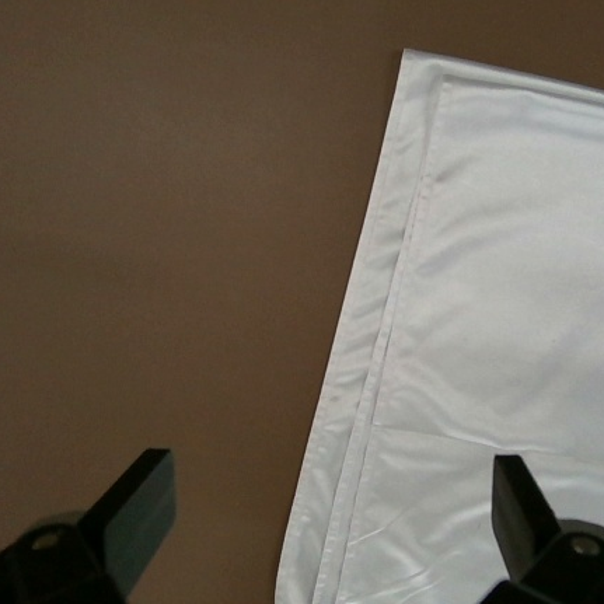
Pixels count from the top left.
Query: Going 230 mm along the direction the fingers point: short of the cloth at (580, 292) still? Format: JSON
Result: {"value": true}
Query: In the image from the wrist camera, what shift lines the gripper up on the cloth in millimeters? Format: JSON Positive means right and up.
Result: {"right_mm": 221, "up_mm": 11}
